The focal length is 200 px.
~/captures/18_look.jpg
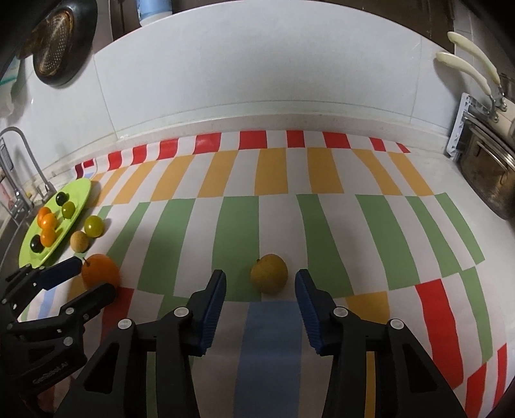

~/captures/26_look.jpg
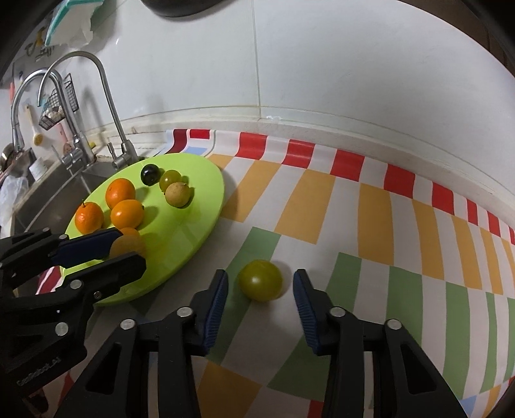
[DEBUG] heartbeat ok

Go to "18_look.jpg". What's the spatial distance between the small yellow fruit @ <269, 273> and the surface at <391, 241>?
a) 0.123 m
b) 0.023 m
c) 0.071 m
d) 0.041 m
a
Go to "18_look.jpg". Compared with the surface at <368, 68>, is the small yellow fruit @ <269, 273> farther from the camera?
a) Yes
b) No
b
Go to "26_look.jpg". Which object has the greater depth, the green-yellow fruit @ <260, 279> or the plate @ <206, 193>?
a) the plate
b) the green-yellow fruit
a
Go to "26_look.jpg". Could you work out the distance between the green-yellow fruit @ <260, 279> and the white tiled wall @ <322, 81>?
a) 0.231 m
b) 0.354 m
a
